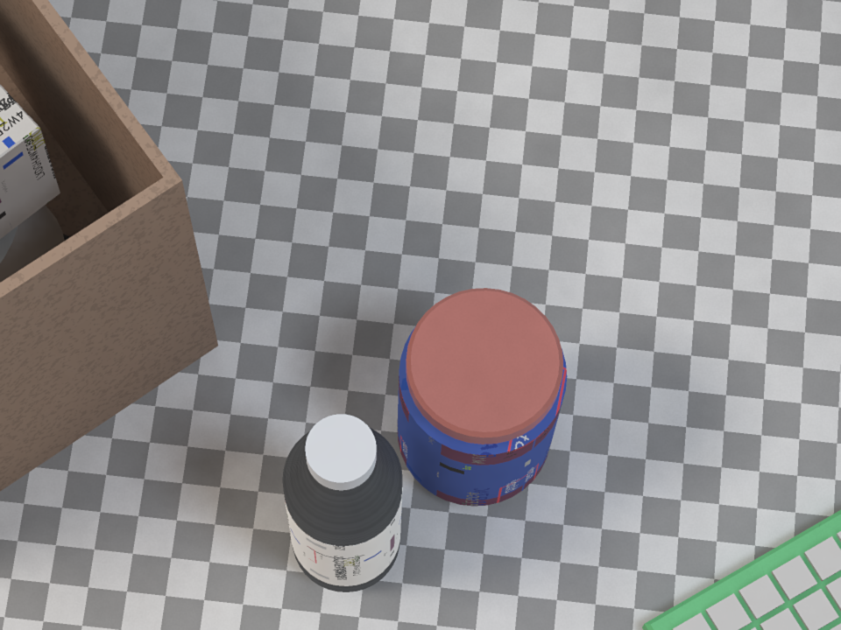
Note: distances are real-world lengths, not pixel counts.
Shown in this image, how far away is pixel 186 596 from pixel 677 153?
345mm

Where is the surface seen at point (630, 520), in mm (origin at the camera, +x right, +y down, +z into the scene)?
(104, 102, 1096)

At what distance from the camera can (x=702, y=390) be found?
1.118m

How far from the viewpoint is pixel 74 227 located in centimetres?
113.7

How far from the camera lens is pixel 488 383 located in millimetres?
990

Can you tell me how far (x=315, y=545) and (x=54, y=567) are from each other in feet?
0.519

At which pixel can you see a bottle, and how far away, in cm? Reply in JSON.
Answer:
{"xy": [343, 503], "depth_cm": 95.2}

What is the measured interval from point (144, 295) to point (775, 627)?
13.49 inches

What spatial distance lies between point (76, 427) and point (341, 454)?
0.682 feet

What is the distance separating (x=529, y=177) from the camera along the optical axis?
3.788ft

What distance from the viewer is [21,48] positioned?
1.058 m

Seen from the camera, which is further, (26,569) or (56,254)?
(26,569)

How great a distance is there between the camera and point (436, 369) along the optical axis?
992 millimetres

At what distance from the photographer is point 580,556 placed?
3.573ft

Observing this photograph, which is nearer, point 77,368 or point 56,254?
point 56,254

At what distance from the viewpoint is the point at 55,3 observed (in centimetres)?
118.2

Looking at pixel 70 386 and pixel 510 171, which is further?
pixel 510 171

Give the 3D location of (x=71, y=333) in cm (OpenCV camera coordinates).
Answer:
(-15.5, 0.8, 97.8)
